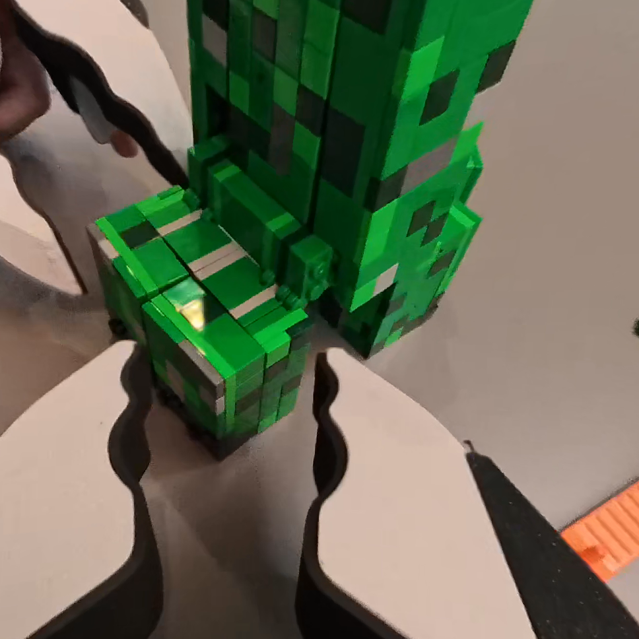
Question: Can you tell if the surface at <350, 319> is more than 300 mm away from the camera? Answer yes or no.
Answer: no

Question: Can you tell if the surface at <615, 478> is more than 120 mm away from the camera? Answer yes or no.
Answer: yes

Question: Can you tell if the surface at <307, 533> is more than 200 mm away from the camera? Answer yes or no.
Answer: no

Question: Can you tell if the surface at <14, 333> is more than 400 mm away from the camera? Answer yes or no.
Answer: no

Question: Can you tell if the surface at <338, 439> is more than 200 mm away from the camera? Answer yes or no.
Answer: no

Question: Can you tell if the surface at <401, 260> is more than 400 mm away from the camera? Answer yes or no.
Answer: no

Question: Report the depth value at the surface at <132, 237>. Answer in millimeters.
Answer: approx. 150 mm

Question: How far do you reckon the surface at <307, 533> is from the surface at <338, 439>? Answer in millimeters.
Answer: approx. 23 mm

